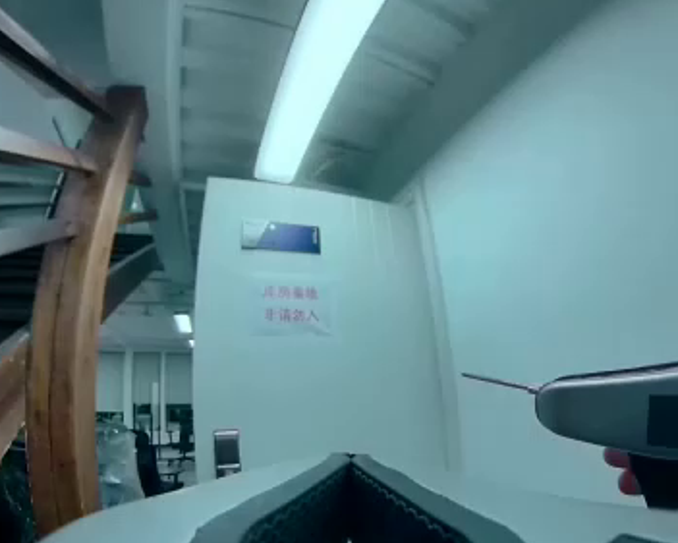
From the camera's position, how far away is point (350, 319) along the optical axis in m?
0.987

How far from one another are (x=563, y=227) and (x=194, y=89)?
60.79 inches

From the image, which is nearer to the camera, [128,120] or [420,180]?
[128,120]

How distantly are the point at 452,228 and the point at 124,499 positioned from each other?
1.779 meters

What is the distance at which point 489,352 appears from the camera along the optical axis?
0.852 metres

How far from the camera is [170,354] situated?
12.280 ft

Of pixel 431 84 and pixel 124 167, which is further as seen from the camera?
pixel 431 84

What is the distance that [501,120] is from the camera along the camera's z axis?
0.918 metres

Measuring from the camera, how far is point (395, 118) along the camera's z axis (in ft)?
4.779

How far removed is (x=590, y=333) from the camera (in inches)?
23.21

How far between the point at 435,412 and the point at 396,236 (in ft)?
2.329

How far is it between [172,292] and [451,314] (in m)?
3.122

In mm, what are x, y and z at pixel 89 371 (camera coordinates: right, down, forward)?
(-689, 252, 632)

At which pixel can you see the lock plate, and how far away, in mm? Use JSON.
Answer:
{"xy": [228, 451], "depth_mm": 701}

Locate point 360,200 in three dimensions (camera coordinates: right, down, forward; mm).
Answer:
(86, -295, 1196)

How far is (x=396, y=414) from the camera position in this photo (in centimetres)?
91.3

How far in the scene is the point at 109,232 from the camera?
31.07 inches
